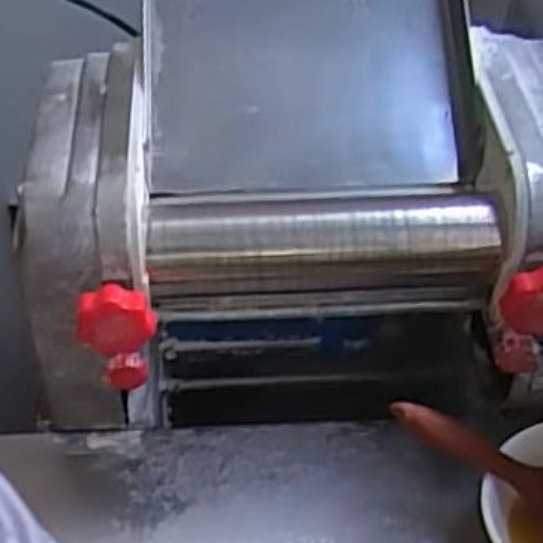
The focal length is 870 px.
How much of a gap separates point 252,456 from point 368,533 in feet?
0.325

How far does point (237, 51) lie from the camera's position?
66.3 centimetres

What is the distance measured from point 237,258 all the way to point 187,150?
0.375ft

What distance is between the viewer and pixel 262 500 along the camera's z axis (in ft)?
1.924

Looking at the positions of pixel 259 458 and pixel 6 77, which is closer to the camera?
pixel 259 458

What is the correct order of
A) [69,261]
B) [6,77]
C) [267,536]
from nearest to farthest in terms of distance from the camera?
[69,261]
[267,536]
[6,77]

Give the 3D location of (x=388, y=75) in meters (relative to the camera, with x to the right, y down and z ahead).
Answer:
(0.082, -0.136, 0.651)

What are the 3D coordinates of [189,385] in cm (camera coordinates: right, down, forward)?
(-6.7, 9.3, 69.7)

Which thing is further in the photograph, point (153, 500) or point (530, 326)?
point (153, 500)

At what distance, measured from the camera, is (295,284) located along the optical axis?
0.549 metres

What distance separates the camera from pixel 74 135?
21.92 inches

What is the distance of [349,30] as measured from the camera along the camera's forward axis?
67.7 centimetres

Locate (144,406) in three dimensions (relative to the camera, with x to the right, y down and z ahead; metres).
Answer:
(-0.092, 0.097, 0.616)

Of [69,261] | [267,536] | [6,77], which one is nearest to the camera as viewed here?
[69,261]

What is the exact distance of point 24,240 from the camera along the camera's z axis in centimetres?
50.7

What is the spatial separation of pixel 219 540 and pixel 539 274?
0.855 ft

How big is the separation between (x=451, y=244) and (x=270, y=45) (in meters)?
0.217

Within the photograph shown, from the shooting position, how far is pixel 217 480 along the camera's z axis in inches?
23.38

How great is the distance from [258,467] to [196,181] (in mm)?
202

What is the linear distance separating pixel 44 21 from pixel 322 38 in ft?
1.114

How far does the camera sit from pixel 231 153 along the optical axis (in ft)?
2.042

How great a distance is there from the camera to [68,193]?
1.693 feet
